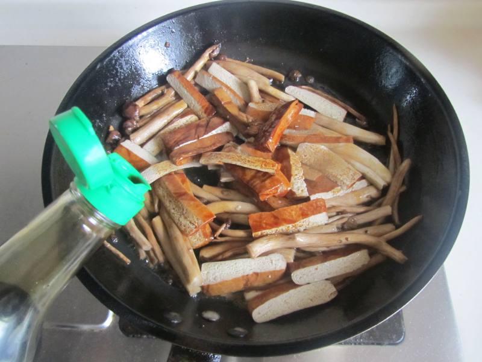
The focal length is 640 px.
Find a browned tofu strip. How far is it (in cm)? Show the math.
Position in the image: (199, 147)
Edges: (170, 159), (232, 134)
Apparent size = √((232 − 170)² + (159 − 134)²) = 67 px
True size ≈ 4.6 cm
Depth = focal length × true size / apparent size = 640 × 4.6 / 67 = 43.9 cm
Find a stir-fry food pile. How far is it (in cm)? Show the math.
Position in the image: (261, 187)
Edges: (124, 122), (406, 259)
Apparent size = √((406 − 124)² + (259 − 122)²) = 314 px
True size ≈ 21.0 cm
Depth = focal length × true size / apparent size = 640 × 21.0 / 314 = 42.8 cm
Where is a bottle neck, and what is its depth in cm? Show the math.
Position in the image: (91, 211)
Edges: (68, 189), (112, 231)
Apparent size = √((112 − 68)² + (231 − 189)²) = 61 px
True size ≈ 2.9 cm
Depth = focal length × true size / apparent size = 640 × 2.9 / 61 = 30.4 cm
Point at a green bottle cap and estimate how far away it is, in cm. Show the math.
Position in the image: (99, 168)
Edges: (58, 115), (134, 214)
Apparent size = √((134 − 58)² + (214 − 115)²) = 125 px
True size ≈ 5.5 cm
Depth = focal length × true size / apparent size = 640 × 5.5 / 125 = 28.2 cm
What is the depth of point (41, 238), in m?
0.31
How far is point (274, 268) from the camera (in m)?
0.40
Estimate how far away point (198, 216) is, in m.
0.41
